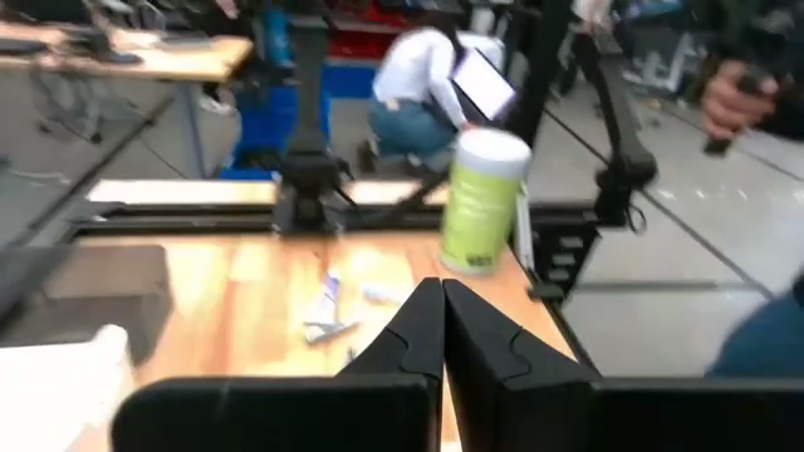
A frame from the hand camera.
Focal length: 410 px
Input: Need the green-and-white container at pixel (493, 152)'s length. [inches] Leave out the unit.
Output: 9.1
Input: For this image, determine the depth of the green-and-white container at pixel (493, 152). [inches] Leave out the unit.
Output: 22.1
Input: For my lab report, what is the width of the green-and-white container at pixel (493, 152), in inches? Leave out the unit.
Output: 3.9
